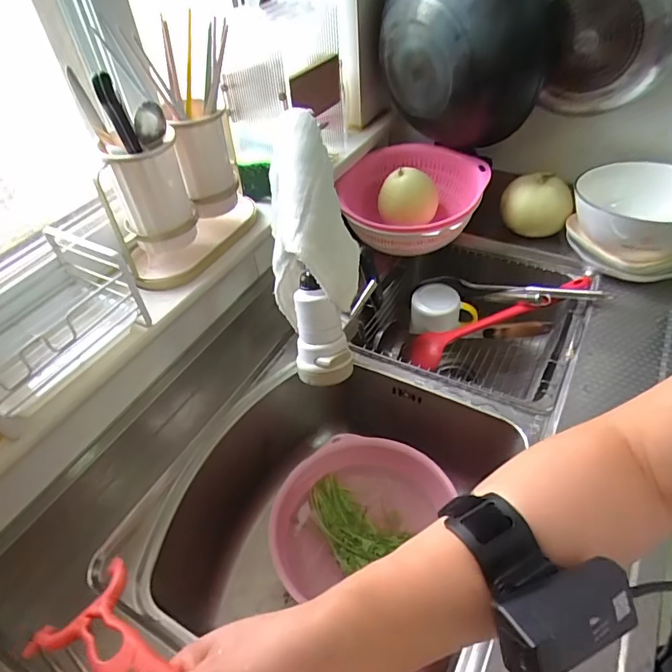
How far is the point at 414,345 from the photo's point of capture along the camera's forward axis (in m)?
0.824

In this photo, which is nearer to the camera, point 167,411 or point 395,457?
point 395,457

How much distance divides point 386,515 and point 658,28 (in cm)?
74.5

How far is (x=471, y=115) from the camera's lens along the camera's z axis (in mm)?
710

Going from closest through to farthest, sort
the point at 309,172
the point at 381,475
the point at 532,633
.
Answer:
the point at 532,633 → the point at 309,172 → the point at 381,475

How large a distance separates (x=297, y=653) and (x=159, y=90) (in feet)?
1.825

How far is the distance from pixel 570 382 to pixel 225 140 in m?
0.549

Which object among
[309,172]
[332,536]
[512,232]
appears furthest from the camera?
[512,232]

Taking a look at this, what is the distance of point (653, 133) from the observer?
0.740m

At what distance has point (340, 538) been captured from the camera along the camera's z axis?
0.664m

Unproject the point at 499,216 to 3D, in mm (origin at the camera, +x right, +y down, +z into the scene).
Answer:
(293, -214, 874)

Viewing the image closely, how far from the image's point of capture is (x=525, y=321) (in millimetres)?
825

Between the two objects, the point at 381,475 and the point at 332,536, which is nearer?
the point at 332,536

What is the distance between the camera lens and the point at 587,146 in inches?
31.00

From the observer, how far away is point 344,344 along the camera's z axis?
456 millimetres

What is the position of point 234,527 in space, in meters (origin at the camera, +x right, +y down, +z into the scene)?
(-0.151, 0.285, 0.724)

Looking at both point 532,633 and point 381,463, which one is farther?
point 381,463

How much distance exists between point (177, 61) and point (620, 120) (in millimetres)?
643

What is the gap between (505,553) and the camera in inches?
10.11

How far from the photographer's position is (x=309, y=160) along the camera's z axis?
16.07 inches

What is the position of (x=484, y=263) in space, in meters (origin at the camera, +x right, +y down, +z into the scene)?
(0.258, -0.126, 0.843)

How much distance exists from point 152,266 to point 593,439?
1.764ft

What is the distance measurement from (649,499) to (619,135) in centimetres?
69.1
